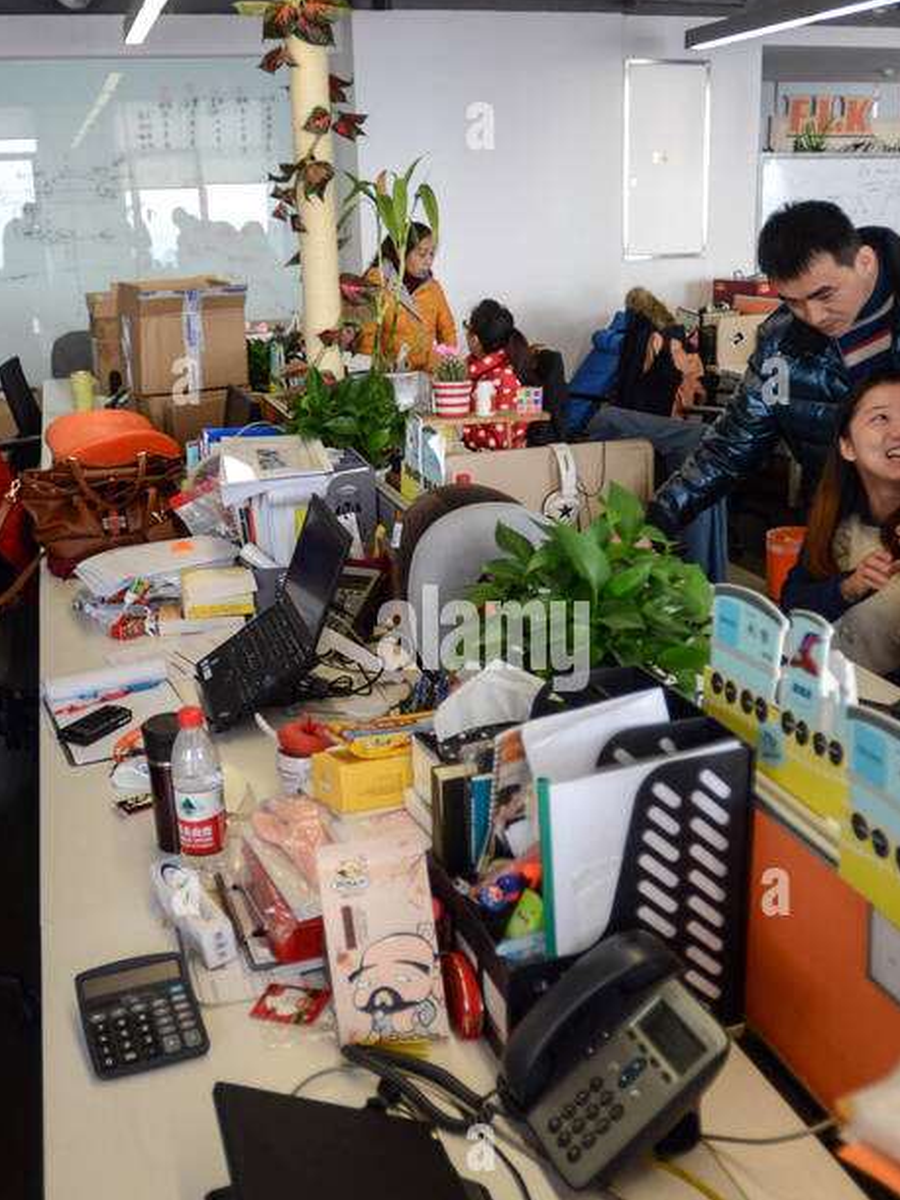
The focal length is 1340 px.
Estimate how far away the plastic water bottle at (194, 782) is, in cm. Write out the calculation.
Edges: (191, 707), (203, 858)
True size across the line of sight ~ 23.2 cm
Apparent size = sqrt((203 - 191)**2 + (858 - 707)**2) = 151 px
Depth = focal length * true size / apparent size = 1340 * 23.2 / 151 = 205.9 cm
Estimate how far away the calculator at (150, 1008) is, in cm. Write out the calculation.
Edges: (81, 1030), (198, 1002)
True size across the line of sight ~ 15.1 cm
Apparent size = sqrt((198 - 81)**2 + (1030 - 1002)**2) = 120 px
Depth = focal length * true size / apparent size = 1340 * 15.1 / 120 = 168.6 cm
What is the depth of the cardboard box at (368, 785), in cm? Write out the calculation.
Edges: (313, 779), (413, 779)
True size across the line of sight ~ 14.8 cm
Apparent size = 413 - 313 = 100 px
Depth = focal length * true size / apparent size = 1340 * 14.8 / 100 = 198.3 cm
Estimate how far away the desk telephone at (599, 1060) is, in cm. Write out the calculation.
Edges: (504, 1112), (679, 965)
True size across the line of sight ~ 23.4 cm
Apparent size = sqrt((679 - 504)**2 + (1112 - 965)**2) = 229 px
Depth = focal length * true size / apparent size = 1340 * 23.4 / 229 = 136.9 cm
